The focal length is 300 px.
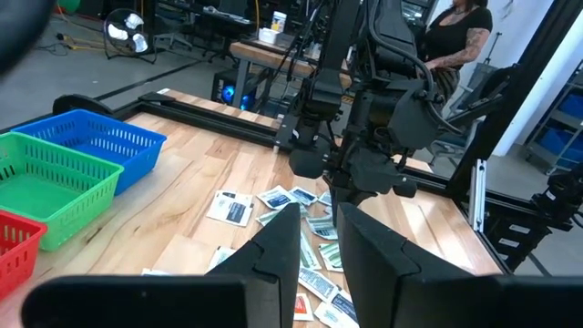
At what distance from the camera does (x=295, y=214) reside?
9.5 centimetres

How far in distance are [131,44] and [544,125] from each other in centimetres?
517.1

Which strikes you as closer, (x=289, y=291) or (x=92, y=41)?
(x=289, y=291)

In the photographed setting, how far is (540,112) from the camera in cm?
363.6

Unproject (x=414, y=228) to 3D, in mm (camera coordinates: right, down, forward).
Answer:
(214, 108, 518)

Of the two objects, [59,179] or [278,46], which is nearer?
[59,179]

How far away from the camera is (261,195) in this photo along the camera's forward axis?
48.5 cm

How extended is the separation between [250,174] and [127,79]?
10.518 ft

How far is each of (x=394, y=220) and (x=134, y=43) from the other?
13.180 feet

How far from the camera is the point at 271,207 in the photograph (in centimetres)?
46.2

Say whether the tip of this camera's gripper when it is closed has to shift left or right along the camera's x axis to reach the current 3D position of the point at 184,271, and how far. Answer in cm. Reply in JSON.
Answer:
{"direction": "left", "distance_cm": 13.0}

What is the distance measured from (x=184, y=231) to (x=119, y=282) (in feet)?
1.20

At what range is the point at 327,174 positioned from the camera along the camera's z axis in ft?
1.41

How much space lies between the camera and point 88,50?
3.63 m

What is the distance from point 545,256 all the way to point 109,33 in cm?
476.0

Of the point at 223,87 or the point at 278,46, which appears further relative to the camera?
the point at 223,87

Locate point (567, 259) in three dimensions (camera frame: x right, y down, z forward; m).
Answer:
(1.994, 0.673, 2.130)

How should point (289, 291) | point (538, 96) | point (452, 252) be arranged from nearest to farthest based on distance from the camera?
point (289, 291)
point (452, 252)
point (538, 96)

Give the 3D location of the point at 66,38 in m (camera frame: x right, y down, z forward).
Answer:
(-2.834, -1.603, 3.652)

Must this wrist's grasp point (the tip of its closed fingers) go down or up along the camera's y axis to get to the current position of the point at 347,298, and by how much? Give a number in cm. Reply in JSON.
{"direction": "down", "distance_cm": 13.6}

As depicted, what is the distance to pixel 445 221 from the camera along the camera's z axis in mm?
565

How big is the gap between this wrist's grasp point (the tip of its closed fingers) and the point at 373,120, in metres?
0.28

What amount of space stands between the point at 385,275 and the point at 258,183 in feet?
1.50

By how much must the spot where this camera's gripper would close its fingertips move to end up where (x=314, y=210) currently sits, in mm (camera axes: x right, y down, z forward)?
(25, 52, 379)

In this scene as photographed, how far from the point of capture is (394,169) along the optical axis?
374mm

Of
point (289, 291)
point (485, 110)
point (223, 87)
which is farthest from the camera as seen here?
point (223, 87)

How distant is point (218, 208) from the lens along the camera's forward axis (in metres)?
0.43
